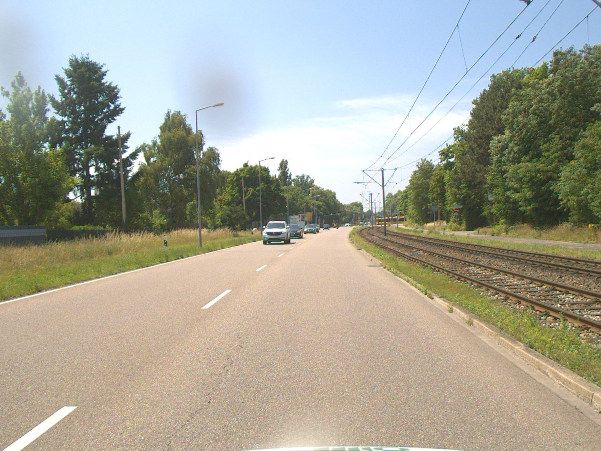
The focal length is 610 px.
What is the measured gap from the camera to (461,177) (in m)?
71.9

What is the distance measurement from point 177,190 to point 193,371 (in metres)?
64.8

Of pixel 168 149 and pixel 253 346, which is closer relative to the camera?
pixel 253 346

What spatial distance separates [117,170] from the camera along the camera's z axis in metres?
60.9

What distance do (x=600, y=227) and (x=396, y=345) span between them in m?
33.2

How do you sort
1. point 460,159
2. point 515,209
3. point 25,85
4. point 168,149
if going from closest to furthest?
point 25,85, point 515,209, point 460,159, point 168,149

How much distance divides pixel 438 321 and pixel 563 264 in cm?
1063

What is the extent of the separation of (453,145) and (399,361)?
70775 mm

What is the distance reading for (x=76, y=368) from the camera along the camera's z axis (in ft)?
21.5

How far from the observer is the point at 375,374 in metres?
6.16

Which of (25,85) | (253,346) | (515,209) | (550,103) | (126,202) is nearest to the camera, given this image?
(253,346)

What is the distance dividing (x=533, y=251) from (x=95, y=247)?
1991 centimetres

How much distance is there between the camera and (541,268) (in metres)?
18.2

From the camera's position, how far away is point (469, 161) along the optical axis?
6547 cm

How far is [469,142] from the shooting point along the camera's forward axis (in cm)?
6020

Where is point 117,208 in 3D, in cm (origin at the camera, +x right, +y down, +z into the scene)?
(-1686, -153, 5695)

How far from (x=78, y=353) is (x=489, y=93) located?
6355cm

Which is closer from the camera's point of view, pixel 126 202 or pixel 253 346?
pixel 253 346

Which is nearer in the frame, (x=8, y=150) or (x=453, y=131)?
(x=8, y=150)

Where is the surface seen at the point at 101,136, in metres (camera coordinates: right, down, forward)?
(-18.22, -7.80, 56.51)

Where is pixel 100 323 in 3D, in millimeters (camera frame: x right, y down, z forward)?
(-3069, 1429, 9505)

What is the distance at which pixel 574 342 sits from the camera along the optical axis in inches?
268

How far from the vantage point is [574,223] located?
42.0 meters
